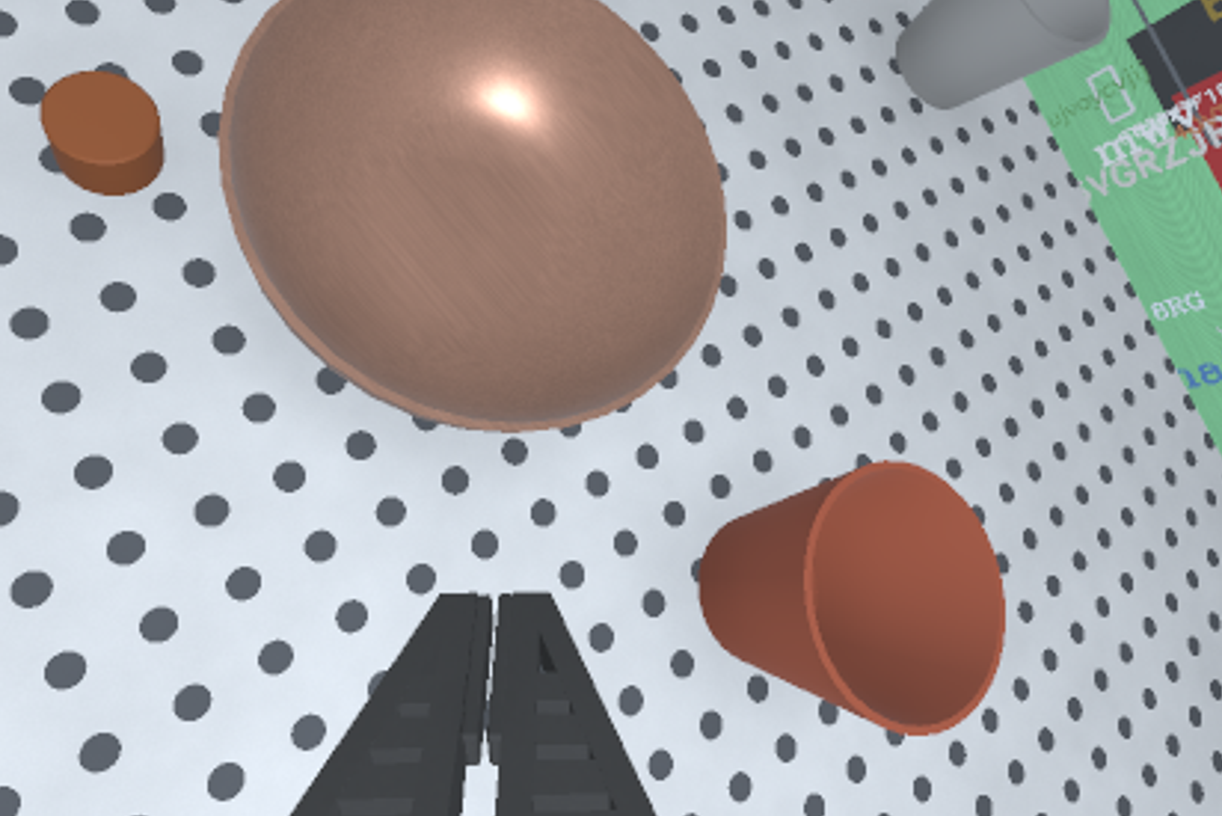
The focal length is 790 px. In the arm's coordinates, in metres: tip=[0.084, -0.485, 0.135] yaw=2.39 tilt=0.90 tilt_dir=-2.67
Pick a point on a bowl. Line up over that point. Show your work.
Bowl: at (473, 188)
Spot straight below the gripper: (317, 585)
Offset right in the image: about 0.052 m
Offset up in the image: about 0.161 m
Image right, in the arm's axes = (cos(yaw), sin(yaw)) = (cos(2.39), sin(2.39)) = (-0.731, 0.683)
Image up, in the arm's axes = (-sin(yaw), cos(yaw)) = (-0.683, -0.731)
Move = offset right * image right + offset up * image up = 0.052 * (-0.731, 0.683) + 0.161 * (-0.683, -0.731) = (-0.148, -0.082) m
Target = tip + move = (0.084, -0.485) + (-0.148, -0.082) = (-0.064, -0.567) m
Length of the move = sqrt((-0.148)^2 + (-0.082)^2) = 0.169 m
Lined up before moving (within 0.02 m)? 0.169 >= 0.02, so no
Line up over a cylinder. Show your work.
Cylinder: at (105, 132)
Spot straight below the gripper: (317, 585)
Offset right in the image: about -0.080 m
Offset up in the image: about 0.146 m
Image right, in the arm's axes = (cos(yaw), sin(yaw)) = (cos(2.39), sin(2.39)) = (-0.731, 0.683)
Image up, in the arm's axes = (-sin(yaw), cos(yaw)) = (-0.683, -0.731)
Move = offset right * image right + offset up * image up = -0.080 * (-0.731, 0.683) + 0.146 * (-0.683, -0.731) = (-0.041, -0.161) m
Target = tip + move = (0.084, -0.485) + (-0.041, -0.161) = (0.043, -0.646) m
Length of the move = sqrt((-0.041)^2 + (-0.161)^2) = 0.166 m
Lined up before moving (within 0.02 m)? 0.166 >= 0.02, so no
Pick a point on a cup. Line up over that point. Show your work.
Cup: at (873, 597)
Spot straight below the gripper: (317, 585)
Offset right in the image: about 0.220 m
Offset up in the image: about -0.010 m
Image right, in the arm's axes = (cos(yaw), sin(yaw)) = (cos(2.39), sin(2.39)) = (-0.731, 0.683)
Image up, in the arm's axes = (-sin(yaw), cos(yaw)) = (-0.683, -0.731)
Move = offset right * image right + offset up * image up = 0.220 * (-0.731, 0.683) + (-0.010) * (-0.683, -0.731) = (-0.154, 0.158) m
Target = tip + move = (0.084, -0.485) + (-0.154, 0.158) = (-0.070, -0.327) m
Length of the move = sqrt((-0.154)^2 + 0.158^2) = 0.221 m
Lined up before moving (within 0.02 m)? 0.221 >= 0.02, so no
